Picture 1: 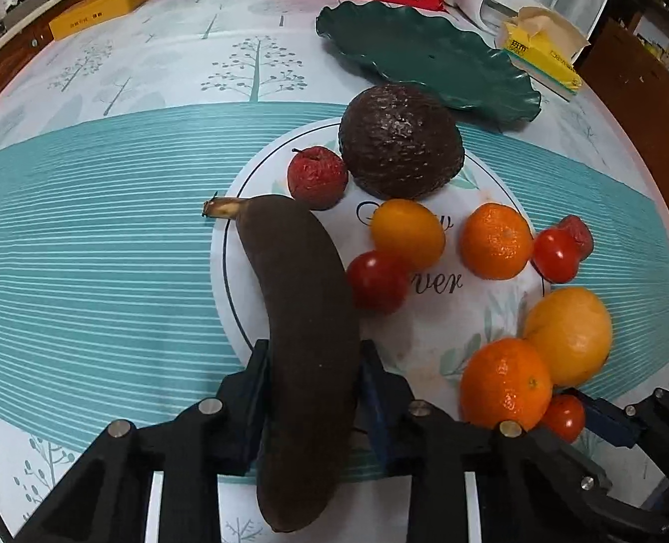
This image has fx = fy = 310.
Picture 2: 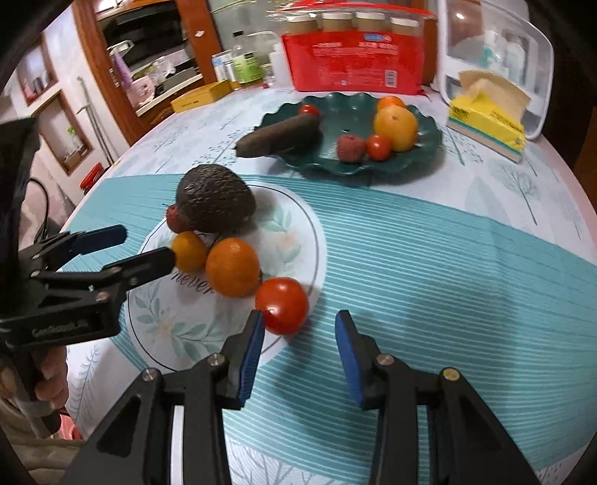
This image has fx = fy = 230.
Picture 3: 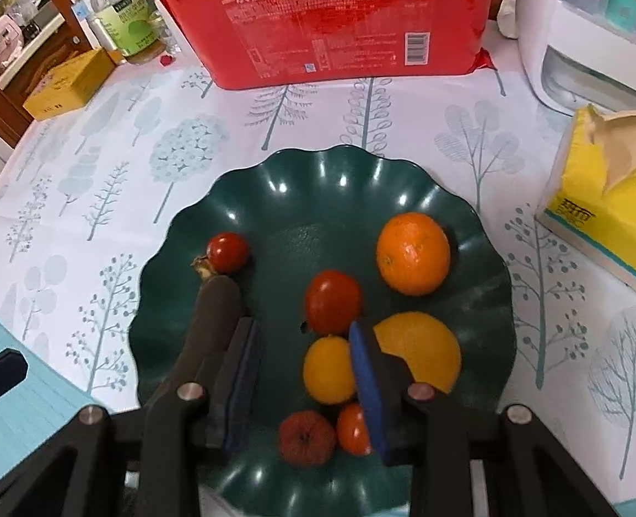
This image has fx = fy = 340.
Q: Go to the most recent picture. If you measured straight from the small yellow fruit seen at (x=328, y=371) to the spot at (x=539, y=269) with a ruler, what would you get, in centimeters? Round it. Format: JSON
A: {"answer_cm": 16}
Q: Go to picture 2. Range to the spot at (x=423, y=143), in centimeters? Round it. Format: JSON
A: {"answer_cm": 21}
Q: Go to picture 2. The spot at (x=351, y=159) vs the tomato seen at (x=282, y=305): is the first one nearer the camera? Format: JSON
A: {"answer": false}
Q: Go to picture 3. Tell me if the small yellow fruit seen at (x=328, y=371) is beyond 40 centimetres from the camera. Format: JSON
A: {"answer": false}
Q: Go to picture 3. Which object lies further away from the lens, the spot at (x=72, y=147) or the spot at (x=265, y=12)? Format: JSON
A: {"answer": "spot at (x=72, y=147)"}
